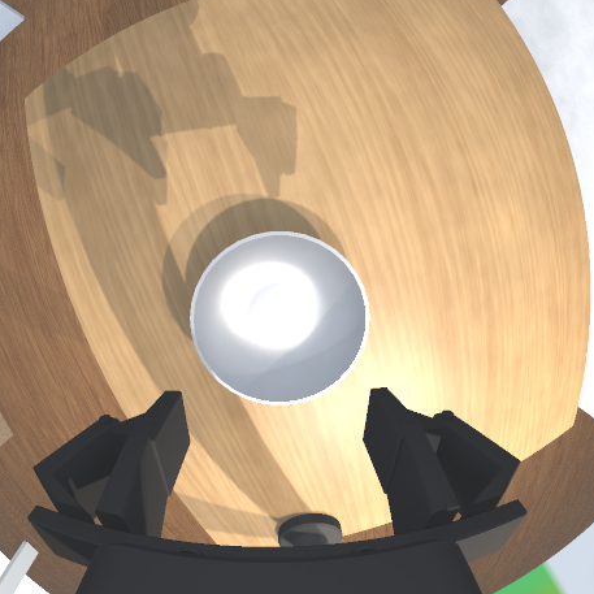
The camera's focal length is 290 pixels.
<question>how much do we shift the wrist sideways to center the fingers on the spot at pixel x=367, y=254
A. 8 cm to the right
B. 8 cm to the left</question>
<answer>A</answer>
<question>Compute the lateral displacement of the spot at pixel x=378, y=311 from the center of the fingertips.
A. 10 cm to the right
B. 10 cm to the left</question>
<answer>A</answer>
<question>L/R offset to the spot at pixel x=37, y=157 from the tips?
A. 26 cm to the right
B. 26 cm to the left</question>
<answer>B</answer>
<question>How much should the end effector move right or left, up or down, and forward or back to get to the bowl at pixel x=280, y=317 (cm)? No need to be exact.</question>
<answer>0 cm to the right, 0 cm up, 15 cm forward</answer>
